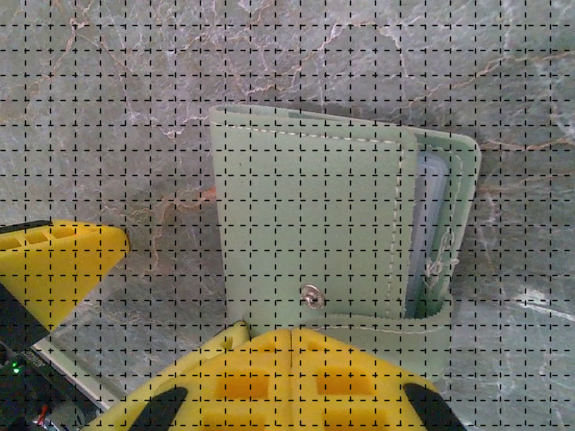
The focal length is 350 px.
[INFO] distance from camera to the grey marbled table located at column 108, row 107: 16.7cm
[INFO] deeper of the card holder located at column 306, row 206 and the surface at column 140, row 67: the surface at column 140, row 67
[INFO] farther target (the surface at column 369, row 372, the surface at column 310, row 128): the surface at column 310, row 128
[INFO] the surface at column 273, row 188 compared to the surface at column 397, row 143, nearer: the surface at column 397, row 143
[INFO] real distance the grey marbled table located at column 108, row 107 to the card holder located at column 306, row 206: 12.5cm
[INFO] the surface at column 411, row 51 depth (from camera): 9.1cm
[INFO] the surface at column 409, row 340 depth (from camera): 8.9cm
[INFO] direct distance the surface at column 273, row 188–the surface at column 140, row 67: 9.1cm
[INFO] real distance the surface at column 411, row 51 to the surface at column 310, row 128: 3.3cm
